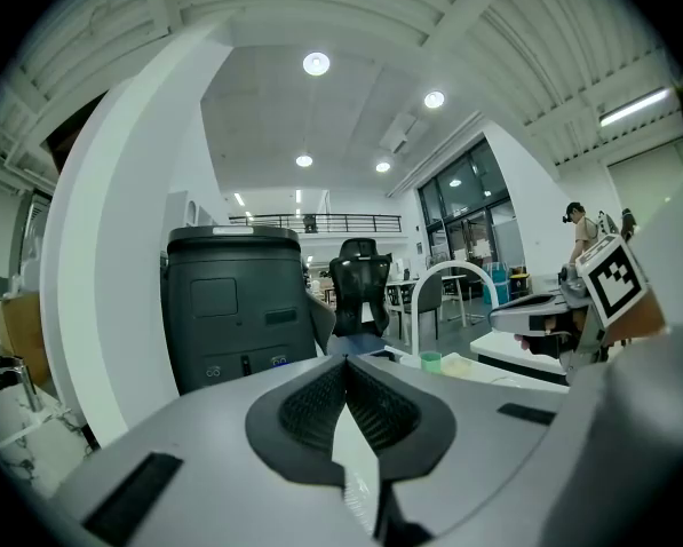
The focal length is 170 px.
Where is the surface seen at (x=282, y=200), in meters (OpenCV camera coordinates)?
(-2.240, -2.733, 6.001)

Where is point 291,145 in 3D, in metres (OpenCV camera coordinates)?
(-1.543, -3.905, 4.437)

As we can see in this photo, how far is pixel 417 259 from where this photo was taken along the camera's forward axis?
647.0 centimetres

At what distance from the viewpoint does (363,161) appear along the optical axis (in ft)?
17.996

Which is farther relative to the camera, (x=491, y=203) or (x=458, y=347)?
(x=491, y=203)

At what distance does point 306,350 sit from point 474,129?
6.337 metres

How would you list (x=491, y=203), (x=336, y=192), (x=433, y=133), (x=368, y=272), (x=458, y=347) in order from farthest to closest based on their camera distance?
(x=336, y=192) > (x=433, y=133) > (x=491, y=203) > (x=458, y=347) > (x=368, y=272)

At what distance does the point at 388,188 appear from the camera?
22.748ft

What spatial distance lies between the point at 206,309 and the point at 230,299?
9.0 centimetres

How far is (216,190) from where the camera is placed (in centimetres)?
261.8

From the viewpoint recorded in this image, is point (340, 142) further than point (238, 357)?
Yes

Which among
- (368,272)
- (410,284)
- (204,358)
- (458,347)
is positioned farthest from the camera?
(410,284)

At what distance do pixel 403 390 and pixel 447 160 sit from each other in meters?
6.683

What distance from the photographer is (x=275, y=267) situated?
624 millimetres

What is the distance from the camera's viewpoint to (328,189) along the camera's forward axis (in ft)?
21.407

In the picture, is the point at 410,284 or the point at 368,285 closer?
the point at 368,285

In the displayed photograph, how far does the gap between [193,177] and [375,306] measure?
2.659 m

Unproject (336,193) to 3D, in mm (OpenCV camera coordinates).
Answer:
(-186, -3235, 6612)

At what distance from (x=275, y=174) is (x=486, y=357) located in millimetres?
6799

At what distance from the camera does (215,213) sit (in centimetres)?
237.8

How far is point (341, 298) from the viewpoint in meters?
1.379

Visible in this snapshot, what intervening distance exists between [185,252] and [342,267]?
1016 millimetres

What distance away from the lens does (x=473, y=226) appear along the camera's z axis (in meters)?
4.365
